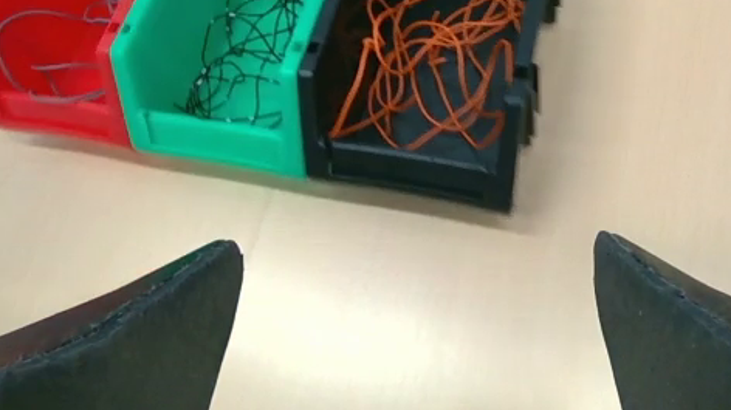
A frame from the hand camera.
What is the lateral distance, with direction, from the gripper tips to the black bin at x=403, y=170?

0.5 in to the left

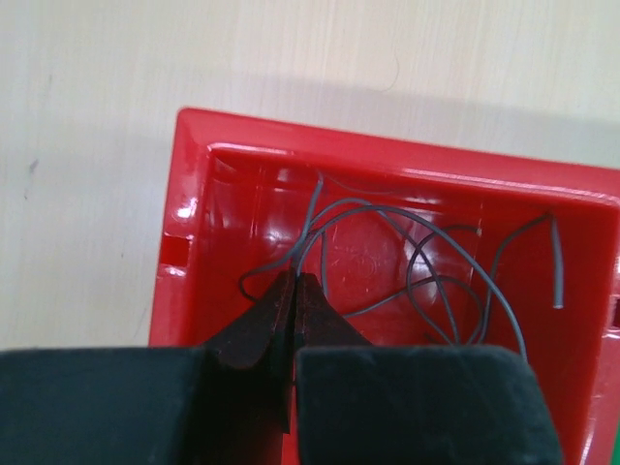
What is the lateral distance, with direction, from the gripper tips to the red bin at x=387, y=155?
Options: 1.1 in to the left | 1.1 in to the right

1.1 in to the right

